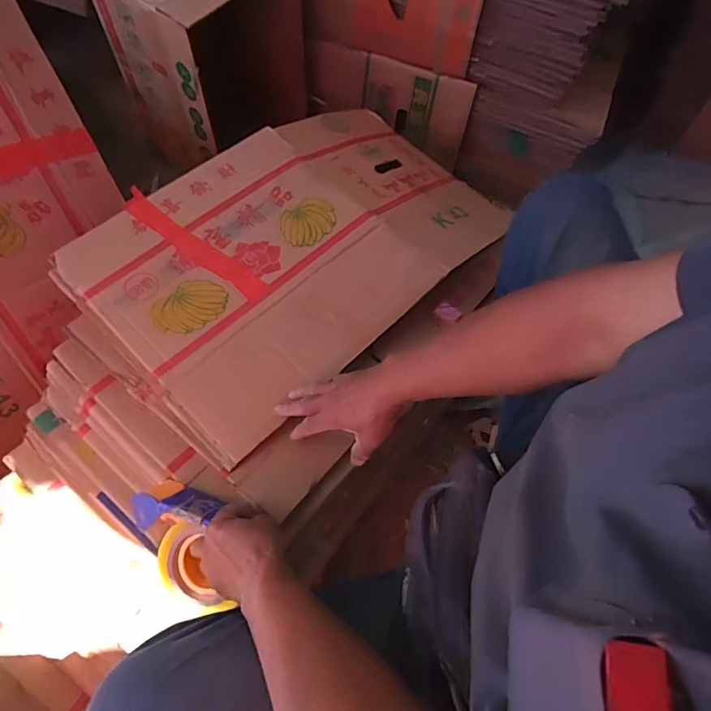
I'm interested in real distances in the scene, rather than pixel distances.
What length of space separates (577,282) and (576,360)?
61 mm

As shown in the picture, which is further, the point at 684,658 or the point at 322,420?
the point at 322,420

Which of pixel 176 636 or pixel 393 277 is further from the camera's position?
pixel 393 277

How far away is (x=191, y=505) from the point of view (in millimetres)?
574

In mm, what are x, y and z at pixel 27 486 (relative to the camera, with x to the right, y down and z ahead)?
(-452, 181, 689)

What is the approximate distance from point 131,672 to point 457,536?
28.6 cm

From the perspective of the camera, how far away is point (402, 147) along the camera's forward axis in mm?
1011

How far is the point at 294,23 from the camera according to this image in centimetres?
116.9

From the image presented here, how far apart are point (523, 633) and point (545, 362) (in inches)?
8.65

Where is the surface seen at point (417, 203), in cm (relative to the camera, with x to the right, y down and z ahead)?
(10.9, -26.8, 87.9)

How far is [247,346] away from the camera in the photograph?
0.67 metres

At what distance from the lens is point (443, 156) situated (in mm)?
1232

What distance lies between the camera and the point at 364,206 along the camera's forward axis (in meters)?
0.83

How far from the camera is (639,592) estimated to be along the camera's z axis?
0.22 m

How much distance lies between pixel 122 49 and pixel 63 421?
793mm

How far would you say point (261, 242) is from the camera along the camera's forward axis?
75.7 centimetres

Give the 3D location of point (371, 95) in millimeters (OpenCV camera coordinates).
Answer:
(40, -653, 1256)

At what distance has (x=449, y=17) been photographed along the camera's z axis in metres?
1.09

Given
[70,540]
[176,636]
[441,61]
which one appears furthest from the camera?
[441,61]

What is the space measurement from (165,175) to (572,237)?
40.72 inches

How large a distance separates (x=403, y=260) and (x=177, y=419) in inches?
15.77

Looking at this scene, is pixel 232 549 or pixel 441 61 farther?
pixel 441 61

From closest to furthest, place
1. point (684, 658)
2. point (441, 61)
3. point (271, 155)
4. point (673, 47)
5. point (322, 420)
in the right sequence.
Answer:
point (684, 658)
point (322, 420)
point (271, 155)
point (441, 61)
point (673, 47)
